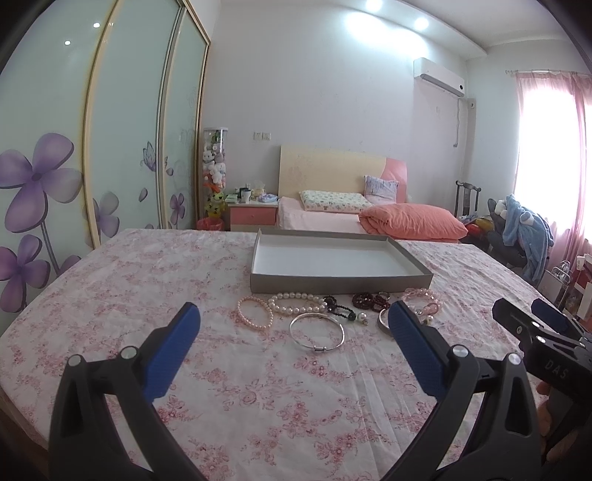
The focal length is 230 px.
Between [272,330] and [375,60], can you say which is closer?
[272,330]

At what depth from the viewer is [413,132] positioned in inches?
90.94

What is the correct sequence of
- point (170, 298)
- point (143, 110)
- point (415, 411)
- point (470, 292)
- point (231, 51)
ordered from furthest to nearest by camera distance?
point (231, 51), point (143, 110), point (470, 292), point (170, 298), point (415, 411)

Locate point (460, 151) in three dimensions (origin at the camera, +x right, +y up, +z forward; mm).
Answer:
(2384, 1303, 2448)

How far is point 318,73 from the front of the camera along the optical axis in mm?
1971

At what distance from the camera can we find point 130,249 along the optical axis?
42.8 cm

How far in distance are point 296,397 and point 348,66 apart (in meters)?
2.831

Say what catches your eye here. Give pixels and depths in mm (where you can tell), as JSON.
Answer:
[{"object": "sliding wardrobe", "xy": [111, 129]}, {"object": "shallow grey tray", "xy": [338, 283], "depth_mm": 347}, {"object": "pink bead bracelet", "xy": [255, 312]}, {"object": "orange pillow", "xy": [412, 221], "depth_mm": 1309}, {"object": "white pearl strand", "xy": [296, 303]}, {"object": "pink nightstand", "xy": [253, 214], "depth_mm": 2103}]

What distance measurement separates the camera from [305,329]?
0.917 ft

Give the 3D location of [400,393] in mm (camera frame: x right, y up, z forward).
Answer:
(112, -161, 182)

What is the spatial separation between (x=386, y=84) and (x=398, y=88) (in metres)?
0.180

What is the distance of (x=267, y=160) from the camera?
2279 mm

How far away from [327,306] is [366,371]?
0.404 feet

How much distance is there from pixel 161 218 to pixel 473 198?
11.190ft

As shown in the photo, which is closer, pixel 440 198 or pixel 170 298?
pixel 170 298

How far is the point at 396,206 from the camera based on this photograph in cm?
151.5

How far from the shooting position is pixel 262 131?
2.164m

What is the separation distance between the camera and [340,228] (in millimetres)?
1636
